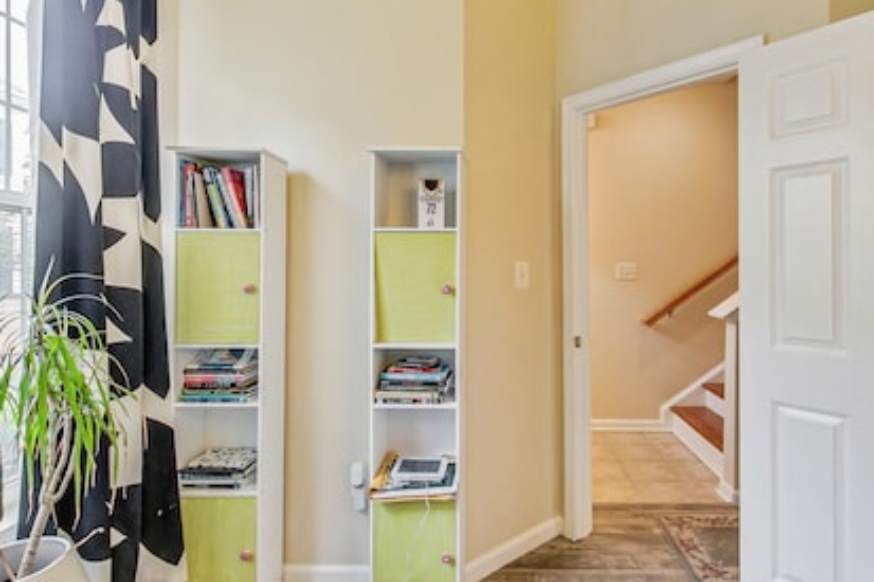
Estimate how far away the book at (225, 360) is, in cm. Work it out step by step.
Opposite edges: (187, 363), (256, 363)
Physical size ≈ 26.0 cm
Size in pixels = 256 − 187 = 69 px
Focal length ≈ 490 px
Depth = focal length × physical size / size in pixels = 490 × 26.0 / 69 = 184.6 cm
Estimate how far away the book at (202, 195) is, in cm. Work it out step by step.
Opposite edges: (197, 169), (210, 228)
Physical size ≈ 21.7 cm
Size in pixels = √((210 − 197)² + (228 − 169)²) = 60 px
Depth = focal length × physical size / size in pixels = 490 × 21.7 / 60 = 177.2 cm
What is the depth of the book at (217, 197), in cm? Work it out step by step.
Opposite edges: (210, 166), (224, 228)
Physical size ≈ 22.6 cm
Size in pixels = √((224 − 210)² + (228 − 166)²) = 64 px
Depth = focal length × physical size / size in pixels = 490 × 22.6 / 64 = 173.0 cm
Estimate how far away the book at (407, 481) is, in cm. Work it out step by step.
Opposite edges: (370, 484), (457, 482)
Physical size ≈ 30.5 cm
Size in pixels = √((457 − 370)² + (484 − 482)²) = 87 px
Depth = focal length × physical size / size in pixels = 490 × 30.5 / 87 = 171.8 cm
